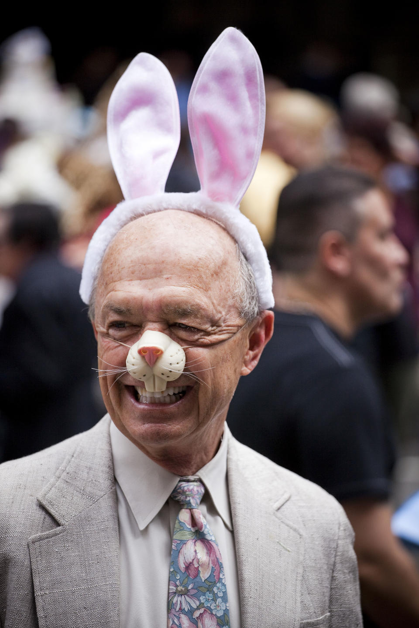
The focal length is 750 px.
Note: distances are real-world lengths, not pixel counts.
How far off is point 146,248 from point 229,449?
0.55 meters

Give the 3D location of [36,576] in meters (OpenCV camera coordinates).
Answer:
(-0.34, 0.52, 1.47)

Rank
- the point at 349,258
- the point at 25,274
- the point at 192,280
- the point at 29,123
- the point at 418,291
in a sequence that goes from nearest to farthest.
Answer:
the point at 192,280
the point at 349,258
the point at 25,274
the point at 418,291
the point at 29,123

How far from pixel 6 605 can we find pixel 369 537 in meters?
1.19

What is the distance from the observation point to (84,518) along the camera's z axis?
1.54m

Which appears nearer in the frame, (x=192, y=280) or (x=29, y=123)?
(x=192, y=280)

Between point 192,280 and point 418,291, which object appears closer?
point 192,280

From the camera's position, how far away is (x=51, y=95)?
8.00m

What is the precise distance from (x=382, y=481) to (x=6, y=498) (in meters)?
1.25

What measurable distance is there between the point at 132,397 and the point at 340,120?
4.58 meters

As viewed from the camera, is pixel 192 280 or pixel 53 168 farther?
pixel 53 168

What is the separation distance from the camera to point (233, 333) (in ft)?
5.13

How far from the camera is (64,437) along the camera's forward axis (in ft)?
10.5

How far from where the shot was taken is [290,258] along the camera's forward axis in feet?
9.31

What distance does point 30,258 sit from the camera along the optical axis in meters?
4.04

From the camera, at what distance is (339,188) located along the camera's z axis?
2828 mm

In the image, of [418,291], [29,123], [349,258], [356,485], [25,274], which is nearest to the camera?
[356,485]

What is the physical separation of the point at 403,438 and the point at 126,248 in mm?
4207

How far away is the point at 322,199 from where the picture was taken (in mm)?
2820

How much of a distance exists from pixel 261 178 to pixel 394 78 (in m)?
6.94

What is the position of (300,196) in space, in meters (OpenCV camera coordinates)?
(0.35, -0.45, 2.85)

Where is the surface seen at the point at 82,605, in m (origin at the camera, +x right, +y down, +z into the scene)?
(-0.25, 0.57, 1.47)

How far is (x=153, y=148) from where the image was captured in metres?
1.65
